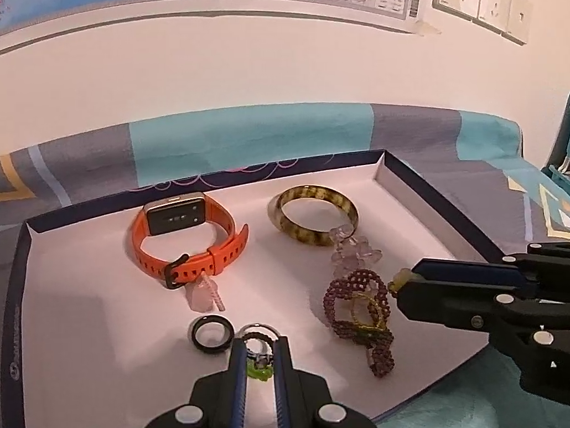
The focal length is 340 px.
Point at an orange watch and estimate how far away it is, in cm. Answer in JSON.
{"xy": [188, 210], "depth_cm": 22.4}
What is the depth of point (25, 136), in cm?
23.6
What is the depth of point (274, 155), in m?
0.32
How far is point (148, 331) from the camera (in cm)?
17.3
